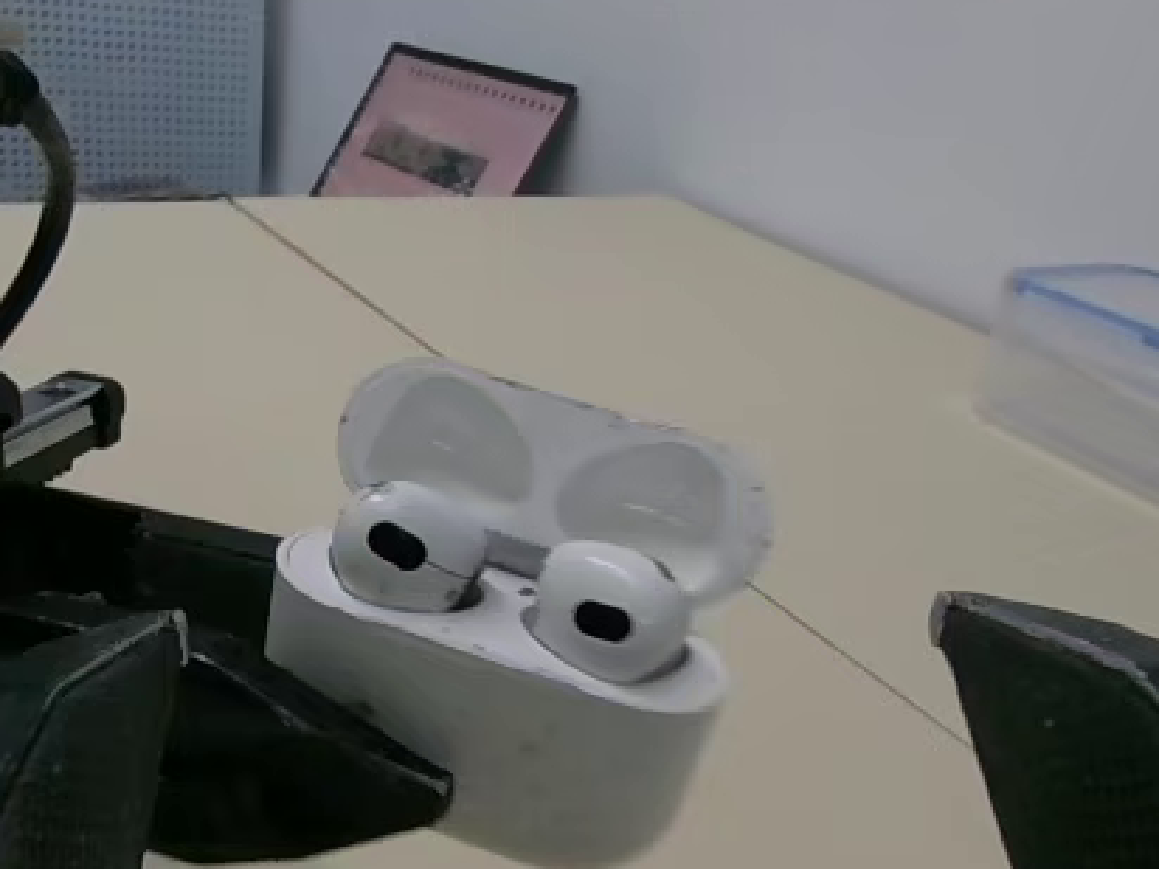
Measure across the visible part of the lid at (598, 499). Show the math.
Real size ≈ 4.9 cm
Edge pixels: (340, 424), (767, 548)
Size in pixels = sqrt((767 - 340)^2 + (548 - 424)^2) = 445 px
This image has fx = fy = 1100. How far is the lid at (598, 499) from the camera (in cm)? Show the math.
Distance = focal length * real size / size in pixels = 1100 * 4.9 / 445 = 12.1 cm
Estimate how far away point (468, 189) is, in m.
1.100
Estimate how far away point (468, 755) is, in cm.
11.7
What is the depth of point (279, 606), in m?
0.119
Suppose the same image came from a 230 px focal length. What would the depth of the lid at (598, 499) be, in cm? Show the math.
Distance = focal length * real size / size in pixels = 230 * 4.9 / 445 = 2.5 cm
